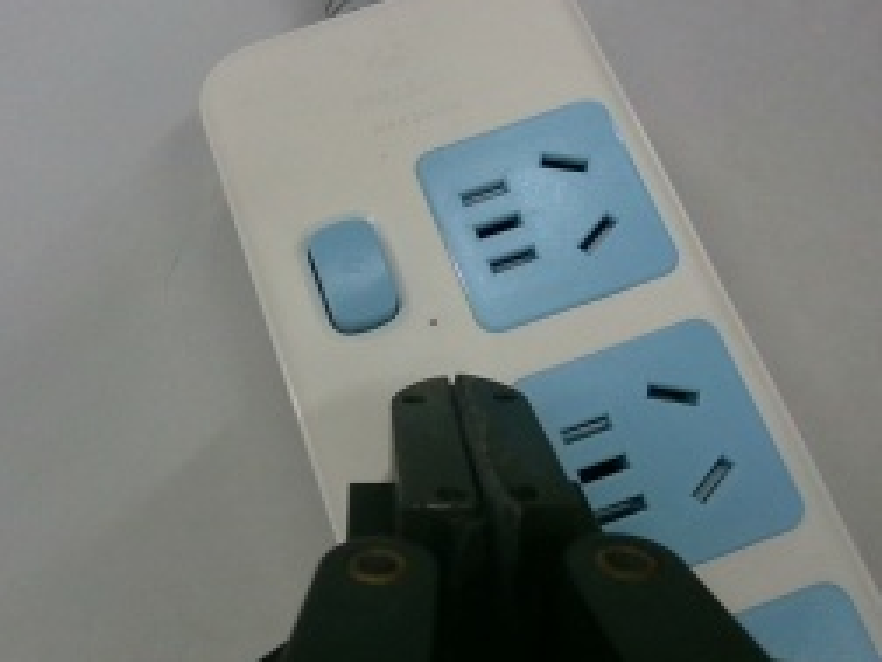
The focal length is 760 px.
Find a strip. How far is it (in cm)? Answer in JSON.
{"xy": [264, 127], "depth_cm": 13.4}
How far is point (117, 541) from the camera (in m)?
0.143
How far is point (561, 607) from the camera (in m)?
0.070
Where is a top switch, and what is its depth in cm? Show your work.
Position in the image: (351, 274)
Edge pixels: (320, 286), (390, 263)
Size in the image = √((390 − 320)² + (286 − 263)²) = 74 px
Physical size ≈ 1.2 cm
Distance from the camera = focal length × physical size ÷ size in the image = 760 × 1.2 ÷ 74 = 12.3 cm
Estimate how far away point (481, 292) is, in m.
0.122
